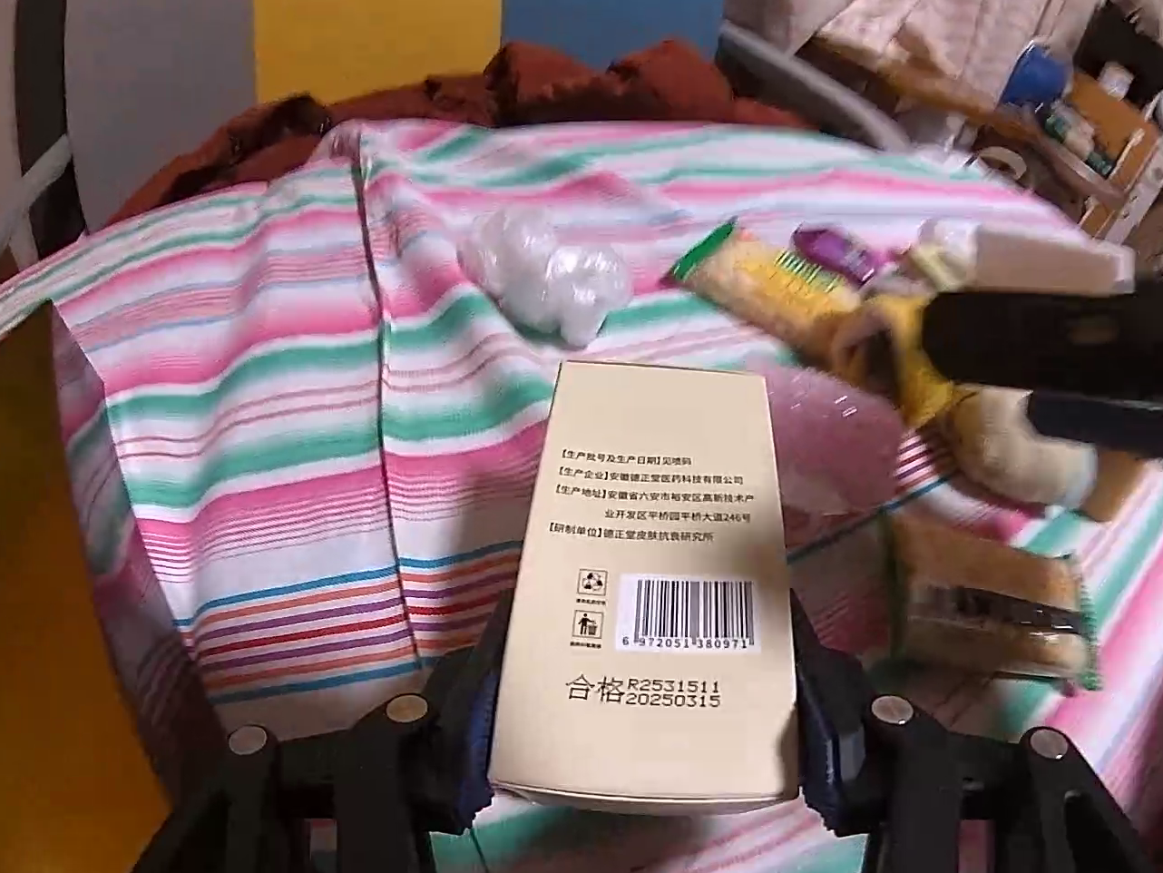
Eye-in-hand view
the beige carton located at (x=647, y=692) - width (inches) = 1.9
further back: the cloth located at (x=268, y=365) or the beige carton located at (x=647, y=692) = cloth
